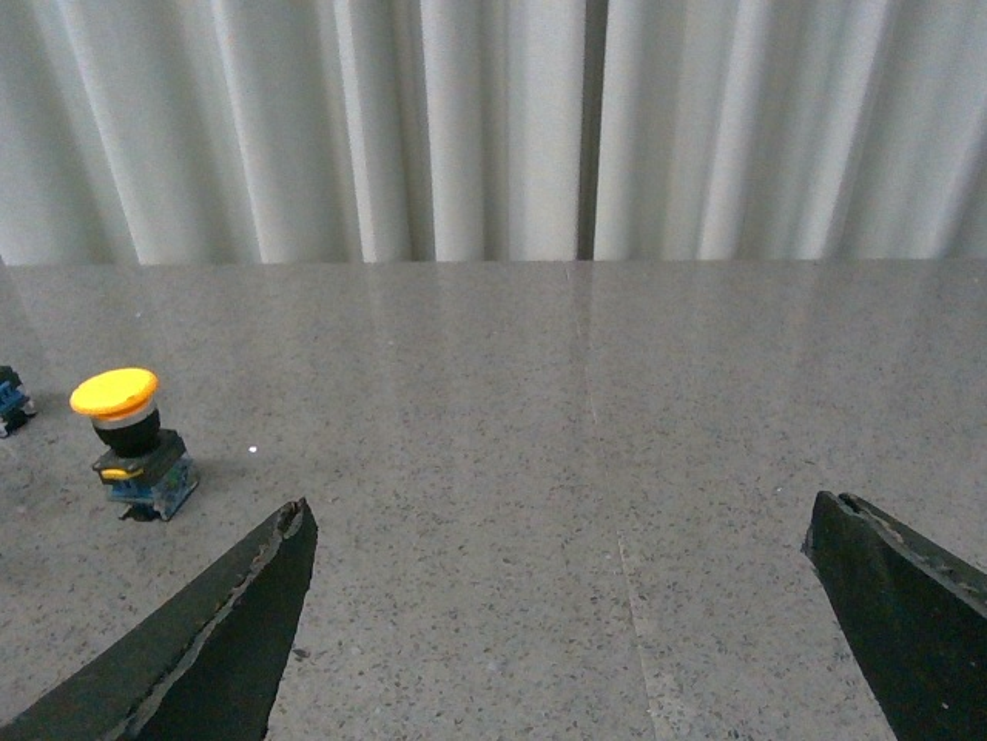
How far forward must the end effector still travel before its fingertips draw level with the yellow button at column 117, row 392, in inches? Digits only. 7.1
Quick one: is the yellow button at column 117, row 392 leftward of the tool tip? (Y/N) Y
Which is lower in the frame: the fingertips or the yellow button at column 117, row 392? the fingertips
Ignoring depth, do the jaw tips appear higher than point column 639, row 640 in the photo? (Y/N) Y
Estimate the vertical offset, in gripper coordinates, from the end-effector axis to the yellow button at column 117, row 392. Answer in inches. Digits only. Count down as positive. 3.4
